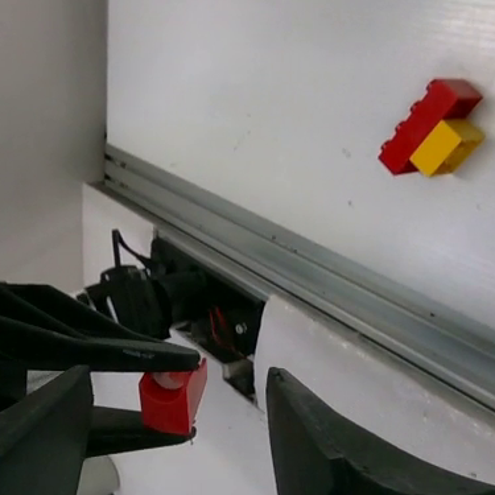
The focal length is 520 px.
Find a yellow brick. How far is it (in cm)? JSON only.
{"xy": [452, 141], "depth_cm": 32.0}
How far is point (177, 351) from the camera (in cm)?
17.2
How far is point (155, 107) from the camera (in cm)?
60.7
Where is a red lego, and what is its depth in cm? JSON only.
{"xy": [452, 98], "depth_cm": 31.4}
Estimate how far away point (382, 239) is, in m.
0.413
